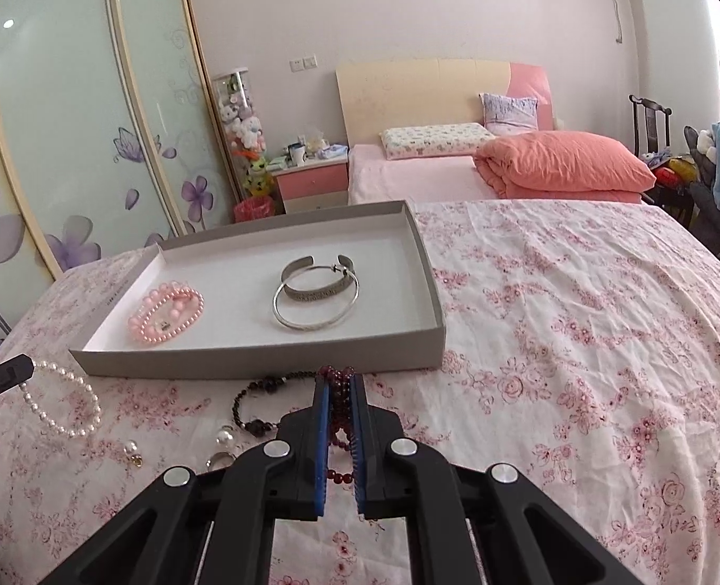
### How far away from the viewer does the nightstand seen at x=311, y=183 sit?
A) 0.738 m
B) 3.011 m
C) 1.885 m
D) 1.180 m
C)

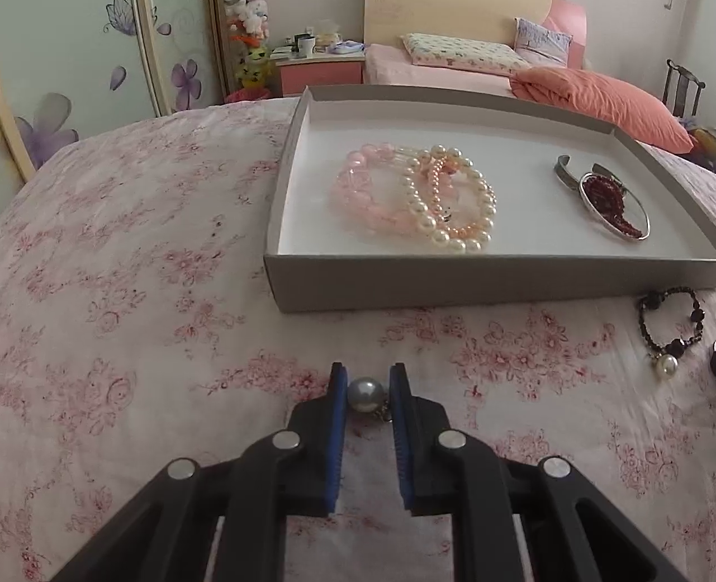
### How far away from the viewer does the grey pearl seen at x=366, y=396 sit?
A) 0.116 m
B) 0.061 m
A)

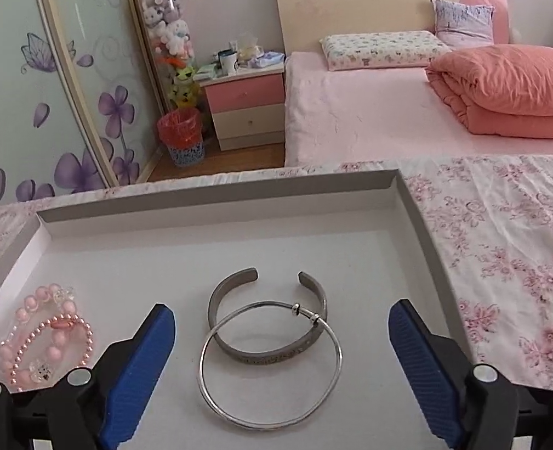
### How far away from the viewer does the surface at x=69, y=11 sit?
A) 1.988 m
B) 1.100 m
B)

